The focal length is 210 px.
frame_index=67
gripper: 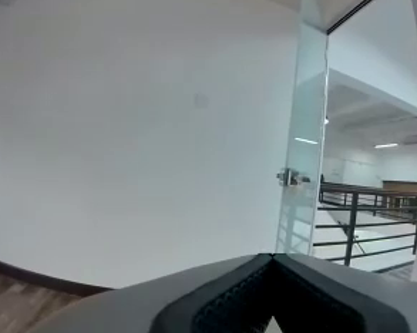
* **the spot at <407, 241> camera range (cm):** 194
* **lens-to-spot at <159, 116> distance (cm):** 140
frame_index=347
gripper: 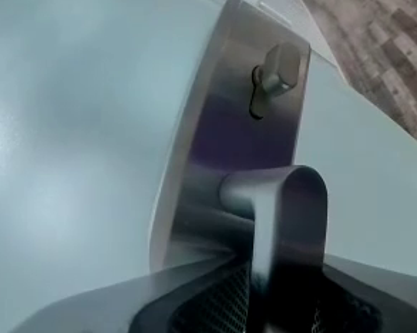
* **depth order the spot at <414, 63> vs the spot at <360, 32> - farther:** spot at <360, 32>
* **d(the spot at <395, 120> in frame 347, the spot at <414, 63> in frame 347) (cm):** 36
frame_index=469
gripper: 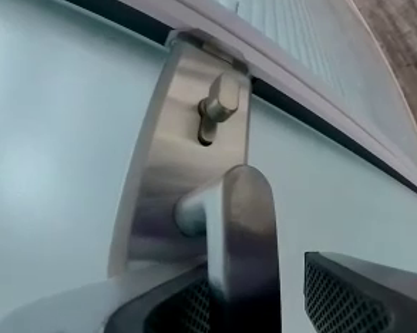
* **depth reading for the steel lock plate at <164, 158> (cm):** 13
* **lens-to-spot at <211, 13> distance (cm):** 17
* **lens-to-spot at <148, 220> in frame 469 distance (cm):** 12
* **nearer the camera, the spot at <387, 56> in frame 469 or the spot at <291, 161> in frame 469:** spot at <291, 161> in frame 469
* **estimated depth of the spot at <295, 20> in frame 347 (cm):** 146
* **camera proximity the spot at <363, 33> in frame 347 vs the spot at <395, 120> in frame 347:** spot at <395, 120> in frame 347
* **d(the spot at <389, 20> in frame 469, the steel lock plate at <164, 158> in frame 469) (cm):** 165
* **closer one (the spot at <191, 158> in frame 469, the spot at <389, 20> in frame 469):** spot at <191, 158> in frame 469
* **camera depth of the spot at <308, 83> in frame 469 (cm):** 22
